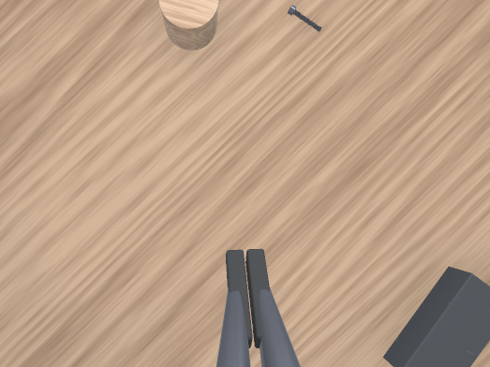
Q1. What's the along-axis gap between the gripper tips and the bolt?
[A] 0.424 meters [B] 1.799 meters [C] 0.873 meters [D] 0.206 meters
A1. [D]

Q2. I need to know whether the surface at x=414, y=343 is less than 0.3 meters from the hand's fingertips.
[A] No [B] Yes
A2. [B]

Q3. From the tips of the fingers, how far forward along the approach axis is the block?
[A] 0.050 meters [B] 0.025 meters
A3. [B]

Q4. Tell me how far into the scene the cylinder sits, measured from the camera.
[A] 0.226 meters [B] 0.449 meters
A4. [A]

